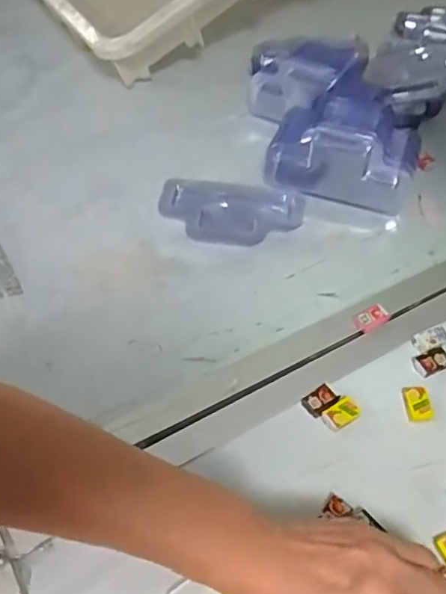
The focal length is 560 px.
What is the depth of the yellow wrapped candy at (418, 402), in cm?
41.9
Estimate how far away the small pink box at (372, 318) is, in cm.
46.8
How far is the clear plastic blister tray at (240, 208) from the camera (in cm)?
54.9
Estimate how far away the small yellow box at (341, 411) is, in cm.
41.6
